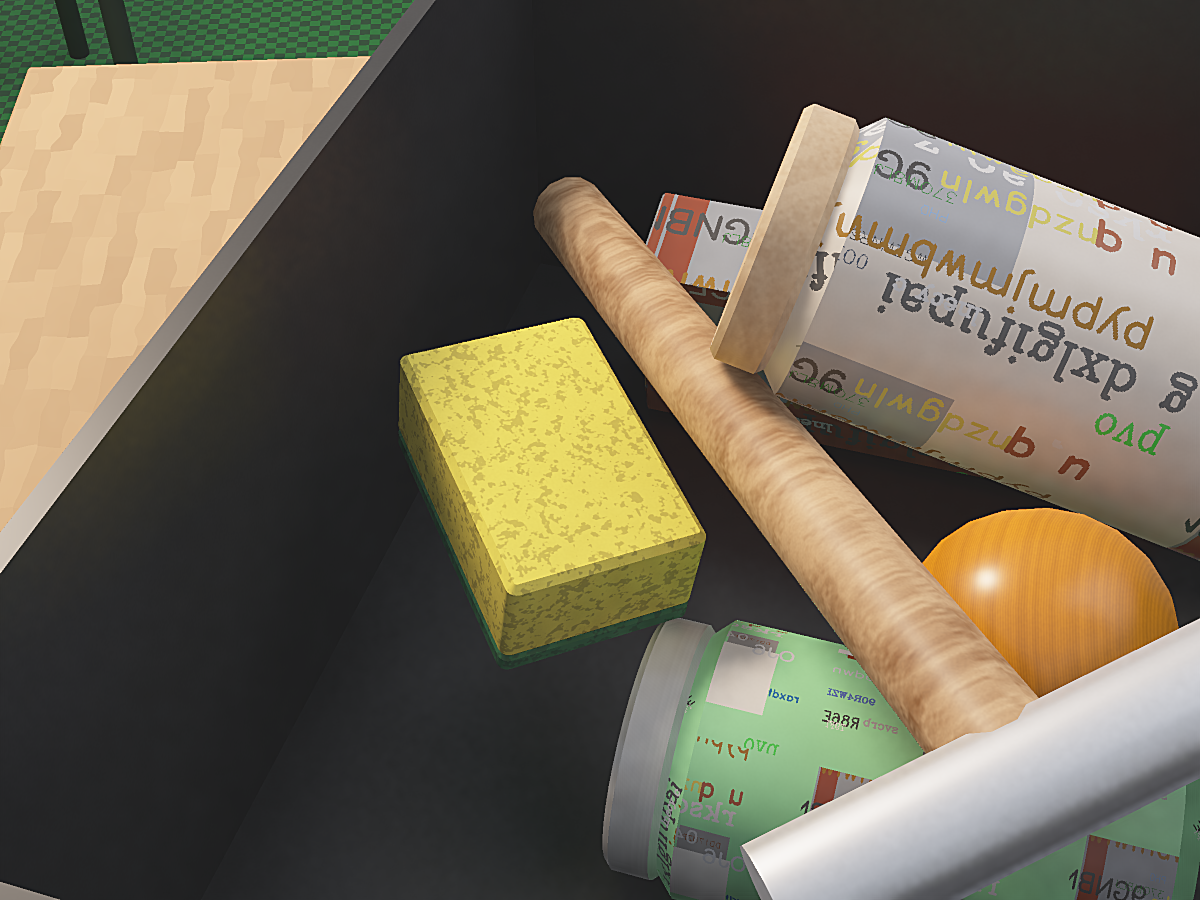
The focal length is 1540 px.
Q: Between the jar located at (979, 321) and pixel (788, 574), which is nearer the lens?
A: the jar located at (979, 321)
Q: Between pixel (1054, 861) and pixel (375, 894), which is nearer the lens?
A: pixel (1054, 861)
Q: Between pixel (1035, 675) and the sponge located at (546, 491), which is nearer the lens?
A: pixel (1035, 675)
Q: Between pixel (1083, 556) and pixel (980, 148), which is nearer the lens?
A: pixel (1083, 556)
Q: Pixel (353, 224) — depth? (in meters)
A: 0.446 m
Q: Measure how far the jar located at (979, 321) and the sponge located at (546, 491) are from each other. (in meters)
A: 0.119 m
Q: How much distance lies between pixel (980, 148) and pixel (1054, 861), point to point? (in meters)
A: 0.275 m
